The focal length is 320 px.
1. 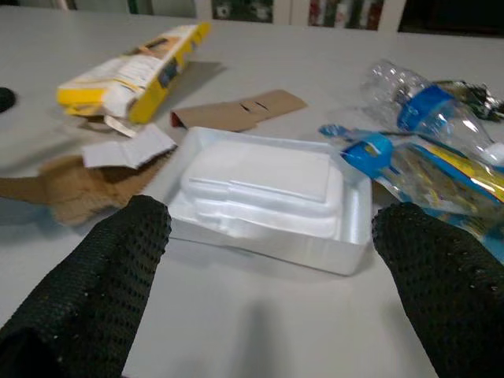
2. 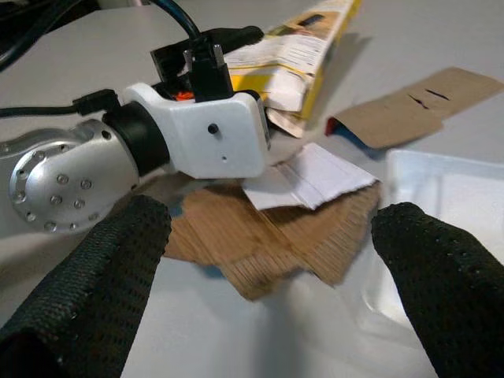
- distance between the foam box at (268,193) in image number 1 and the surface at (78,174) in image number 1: 0.155 m.
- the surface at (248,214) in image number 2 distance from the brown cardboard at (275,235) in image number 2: 0.021 m.
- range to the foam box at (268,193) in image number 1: 0.204 m.
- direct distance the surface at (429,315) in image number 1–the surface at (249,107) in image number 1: 0.311 m.
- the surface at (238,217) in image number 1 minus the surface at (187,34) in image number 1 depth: -0.184 m.
